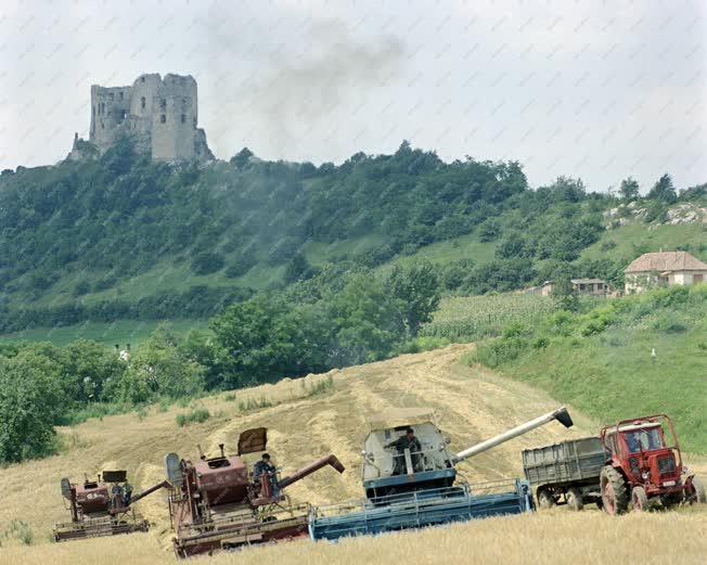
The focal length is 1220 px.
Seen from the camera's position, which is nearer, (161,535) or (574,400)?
(161,535)

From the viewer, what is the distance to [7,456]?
59.0m

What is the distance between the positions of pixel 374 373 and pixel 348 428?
69.1 ft

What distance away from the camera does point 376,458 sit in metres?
27.9

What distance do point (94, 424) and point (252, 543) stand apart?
166 feet

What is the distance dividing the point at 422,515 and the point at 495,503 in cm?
157

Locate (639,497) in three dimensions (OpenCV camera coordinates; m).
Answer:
(5.72, 4.30, 24.33)

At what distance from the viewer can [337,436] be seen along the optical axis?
45125 mm

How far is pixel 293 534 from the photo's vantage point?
25.6 m

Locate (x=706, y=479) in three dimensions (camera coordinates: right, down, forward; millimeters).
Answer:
(10315, 5768, 35531)

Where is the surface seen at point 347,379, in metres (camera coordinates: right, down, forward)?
(-0.33, 5.29, 66.62)

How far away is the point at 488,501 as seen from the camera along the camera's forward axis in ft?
83.4

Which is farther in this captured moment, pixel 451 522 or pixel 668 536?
pixel 451 522

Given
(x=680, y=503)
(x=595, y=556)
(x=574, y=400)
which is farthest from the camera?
(x=574, y=400)

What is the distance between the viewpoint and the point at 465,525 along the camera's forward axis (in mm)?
24047

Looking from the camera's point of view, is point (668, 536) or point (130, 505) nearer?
point (668, 536)

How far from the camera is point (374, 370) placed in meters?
69.9

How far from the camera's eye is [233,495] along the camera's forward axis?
88.1ft

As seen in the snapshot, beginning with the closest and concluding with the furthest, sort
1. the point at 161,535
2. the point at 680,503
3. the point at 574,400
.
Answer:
the point at 680,503 → the point at 161,535 → the point at 574,400

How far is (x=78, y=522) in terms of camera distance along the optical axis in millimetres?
35625

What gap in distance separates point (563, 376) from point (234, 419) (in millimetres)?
15546

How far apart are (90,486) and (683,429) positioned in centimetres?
2291

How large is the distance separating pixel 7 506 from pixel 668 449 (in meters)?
27.8
